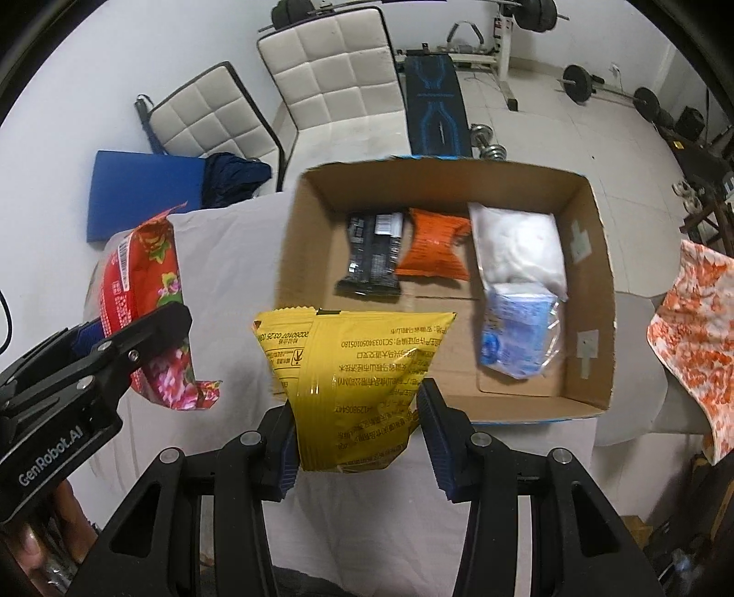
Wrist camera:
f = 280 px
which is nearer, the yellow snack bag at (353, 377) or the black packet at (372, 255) yellow snack bag
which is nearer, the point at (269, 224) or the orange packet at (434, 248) orange packet at (434, 248)
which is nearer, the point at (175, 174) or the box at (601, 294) box at (601, 294)
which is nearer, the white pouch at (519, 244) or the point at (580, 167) white pouch at (519, 244)
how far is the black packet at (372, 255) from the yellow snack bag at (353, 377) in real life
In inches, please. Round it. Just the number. 11
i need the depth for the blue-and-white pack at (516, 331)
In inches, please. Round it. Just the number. 10
